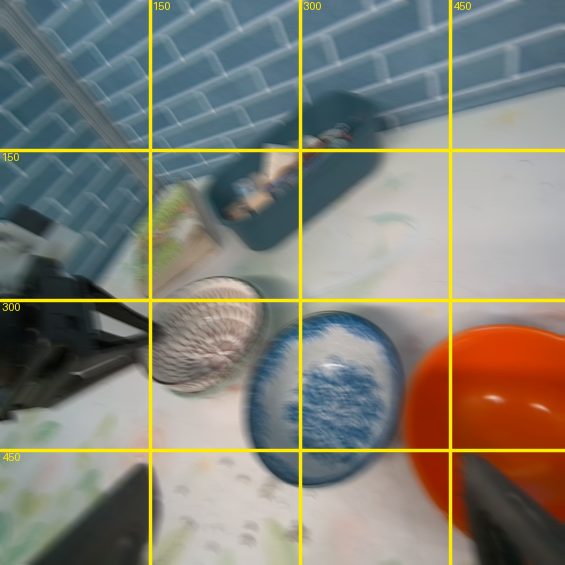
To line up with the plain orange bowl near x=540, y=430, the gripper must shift right.
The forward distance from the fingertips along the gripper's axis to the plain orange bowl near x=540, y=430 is 76 millimeters.
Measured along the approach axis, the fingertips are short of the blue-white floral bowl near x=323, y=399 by 140 millimeters.
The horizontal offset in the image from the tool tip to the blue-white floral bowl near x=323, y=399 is 17 millimeters right.
